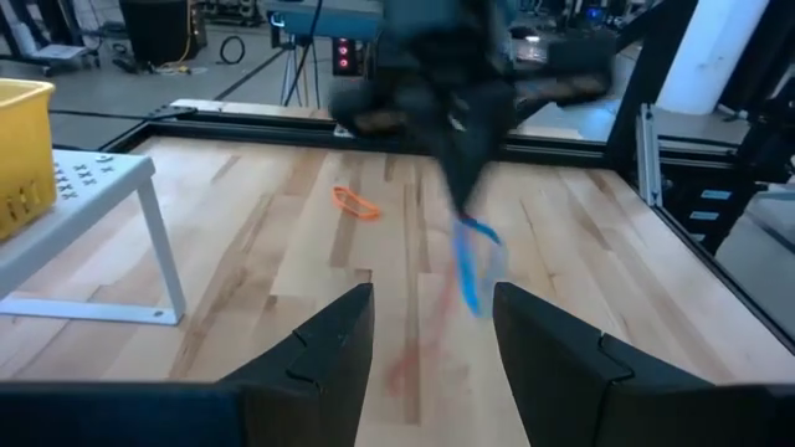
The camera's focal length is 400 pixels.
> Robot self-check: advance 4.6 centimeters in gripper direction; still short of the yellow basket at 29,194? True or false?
true
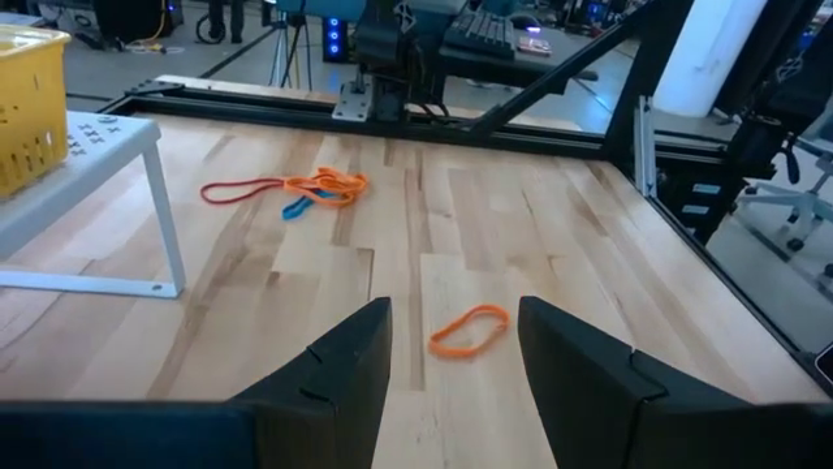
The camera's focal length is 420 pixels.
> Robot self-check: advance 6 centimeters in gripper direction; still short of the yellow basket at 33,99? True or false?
true
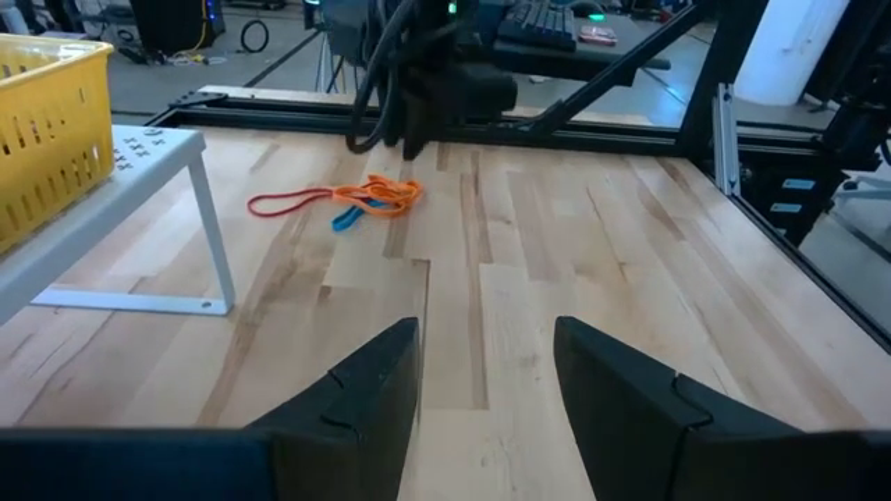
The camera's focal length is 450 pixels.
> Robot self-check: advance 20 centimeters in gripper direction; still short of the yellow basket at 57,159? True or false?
false
